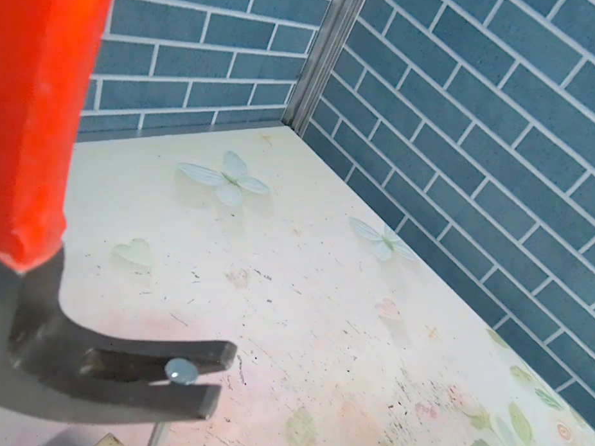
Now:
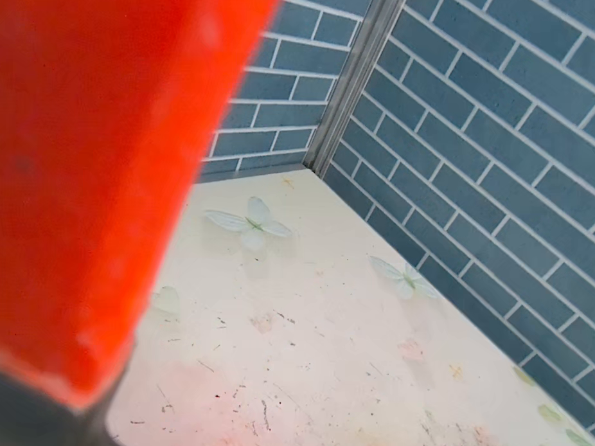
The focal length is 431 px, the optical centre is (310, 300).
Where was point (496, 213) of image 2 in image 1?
[475, 175]
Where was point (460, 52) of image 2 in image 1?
[445, 5]
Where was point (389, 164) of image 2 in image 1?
[370, 123]
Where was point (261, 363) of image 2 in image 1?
[236, 318]
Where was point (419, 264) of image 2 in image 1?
[398, 227]
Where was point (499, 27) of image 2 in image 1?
out of view
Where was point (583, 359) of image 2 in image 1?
[555, 322]
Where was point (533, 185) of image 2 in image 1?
[513, 146]
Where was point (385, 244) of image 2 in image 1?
[364, 206]
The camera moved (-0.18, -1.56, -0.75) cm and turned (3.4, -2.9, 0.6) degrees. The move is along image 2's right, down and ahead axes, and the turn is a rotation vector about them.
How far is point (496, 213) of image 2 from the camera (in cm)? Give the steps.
Same point in image 1: (475, 175)
Lens distortion: small, but non-square pixels can throw off triangulation
Depth: about 62.1 cm
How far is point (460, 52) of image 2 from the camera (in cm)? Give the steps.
Same point in image 1: (445, 5)
Lens distortion: small, but non-square pixels can throw off triangulation
Depth: about 58.2 cm
